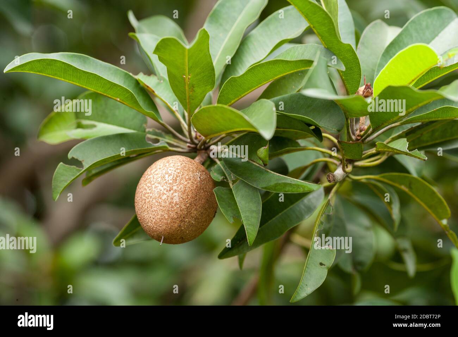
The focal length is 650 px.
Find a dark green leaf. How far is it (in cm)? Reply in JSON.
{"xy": [88, 77], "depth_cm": 47.4}
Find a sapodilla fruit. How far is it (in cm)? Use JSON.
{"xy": [175, 199], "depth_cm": 47.1}
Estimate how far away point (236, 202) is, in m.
0.47
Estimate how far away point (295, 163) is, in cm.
58.8
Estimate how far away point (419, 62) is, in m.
0.43
